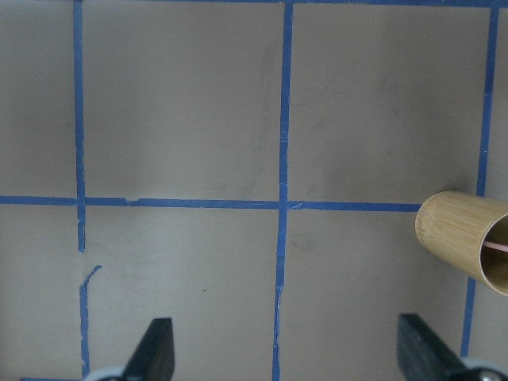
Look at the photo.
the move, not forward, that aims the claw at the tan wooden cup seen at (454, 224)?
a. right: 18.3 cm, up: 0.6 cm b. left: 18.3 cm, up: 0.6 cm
a. right: 18.3 cm, up: 0.6 cm
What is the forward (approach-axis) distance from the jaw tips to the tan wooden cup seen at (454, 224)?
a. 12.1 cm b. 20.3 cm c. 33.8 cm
b. 20.3 cm
